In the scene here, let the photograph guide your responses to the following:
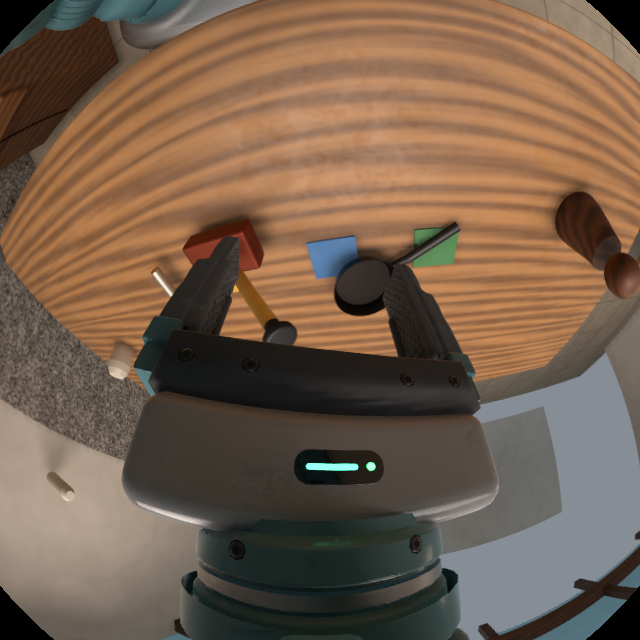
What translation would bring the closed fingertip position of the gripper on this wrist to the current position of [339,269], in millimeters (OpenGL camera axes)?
(45, 78, -388)

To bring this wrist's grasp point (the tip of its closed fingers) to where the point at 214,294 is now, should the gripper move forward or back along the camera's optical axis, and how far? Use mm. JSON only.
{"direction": "back", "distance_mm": 54}

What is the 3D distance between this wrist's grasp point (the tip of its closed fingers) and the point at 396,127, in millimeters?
335

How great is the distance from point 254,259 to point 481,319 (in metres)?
0.675

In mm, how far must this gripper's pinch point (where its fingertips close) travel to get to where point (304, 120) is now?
316

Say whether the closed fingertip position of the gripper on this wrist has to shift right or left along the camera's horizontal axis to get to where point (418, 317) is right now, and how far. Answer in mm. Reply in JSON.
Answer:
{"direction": "right", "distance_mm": 48}

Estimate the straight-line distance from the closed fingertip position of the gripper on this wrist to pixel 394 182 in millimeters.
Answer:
339

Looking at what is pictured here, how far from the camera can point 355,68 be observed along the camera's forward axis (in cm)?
22.9

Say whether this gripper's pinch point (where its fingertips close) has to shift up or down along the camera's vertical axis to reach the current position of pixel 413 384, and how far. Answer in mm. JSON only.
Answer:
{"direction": "down", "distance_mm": 50}

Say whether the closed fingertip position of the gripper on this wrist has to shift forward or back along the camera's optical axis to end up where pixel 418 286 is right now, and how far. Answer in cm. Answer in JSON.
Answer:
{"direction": "back", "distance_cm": 2.0}

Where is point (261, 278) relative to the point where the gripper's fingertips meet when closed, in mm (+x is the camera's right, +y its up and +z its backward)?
(-135, 66, -422)

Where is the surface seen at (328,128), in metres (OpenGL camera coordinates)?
(0.013, 0.299, -0.312)

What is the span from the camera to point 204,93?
0.248 metres

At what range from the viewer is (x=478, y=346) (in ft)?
2.604

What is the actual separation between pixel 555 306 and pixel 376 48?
2.995ft

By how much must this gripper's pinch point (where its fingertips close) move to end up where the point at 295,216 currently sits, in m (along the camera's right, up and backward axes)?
(-0.044, 0.164, -0.295)

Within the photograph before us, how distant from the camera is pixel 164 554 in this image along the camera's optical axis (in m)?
1.308

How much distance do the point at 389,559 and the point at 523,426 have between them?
7677 mm

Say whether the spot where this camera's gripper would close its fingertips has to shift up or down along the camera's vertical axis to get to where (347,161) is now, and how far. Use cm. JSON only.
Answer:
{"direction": "up", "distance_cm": 23.1}

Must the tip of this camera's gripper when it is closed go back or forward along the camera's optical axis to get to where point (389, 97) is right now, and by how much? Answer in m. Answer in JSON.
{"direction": "forward", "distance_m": 0.112}
